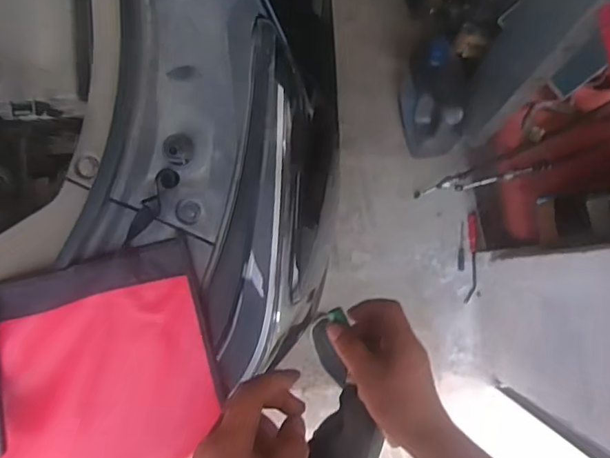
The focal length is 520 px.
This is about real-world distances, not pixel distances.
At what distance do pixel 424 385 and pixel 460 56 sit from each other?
2.900ft

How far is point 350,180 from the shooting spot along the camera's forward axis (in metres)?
1.322

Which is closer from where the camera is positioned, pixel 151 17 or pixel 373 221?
pixel 151 17

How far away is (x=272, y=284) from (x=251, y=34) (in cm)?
27.4

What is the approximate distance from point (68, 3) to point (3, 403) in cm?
44.0

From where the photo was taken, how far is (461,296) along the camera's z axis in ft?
4.197

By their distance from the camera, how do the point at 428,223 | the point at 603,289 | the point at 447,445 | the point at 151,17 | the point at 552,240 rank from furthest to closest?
the point at 428,223 → the point at 552,240 → the point at 603,289 → the point at 151,17 → the point at 447,445

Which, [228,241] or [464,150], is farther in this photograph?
[464,150]

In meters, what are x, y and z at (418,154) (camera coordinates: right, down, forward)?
(0.278, -0.183, 1.282)

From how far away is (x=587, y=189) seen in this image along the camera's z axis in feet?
3.660

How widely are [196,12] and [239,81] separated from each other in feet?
0.274

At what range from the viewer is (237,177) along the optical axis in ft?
1.869

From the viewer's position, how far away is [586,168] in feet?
3.654

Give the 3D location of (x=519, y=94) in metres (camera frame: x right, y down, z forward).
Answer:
(0.377, -0.235, 0.922)

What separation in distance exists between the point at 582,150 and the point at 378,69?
0.504m

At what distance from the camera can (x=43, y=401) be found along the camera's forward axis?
586mm

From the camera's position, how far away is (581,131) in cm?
111.2

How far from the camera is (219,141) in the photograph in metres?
0.565

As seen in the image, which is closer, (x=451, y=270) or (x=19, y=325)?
(x=19, y=325)

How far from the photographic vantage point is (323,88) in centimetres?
70.9

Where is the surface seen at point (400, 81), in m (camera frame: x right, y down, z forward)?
(0.236, -0.367, 1.303)

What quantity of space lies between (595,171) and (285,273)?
0.810 metres

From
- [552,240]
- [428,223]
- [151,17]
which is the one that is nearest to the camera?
[151,17]
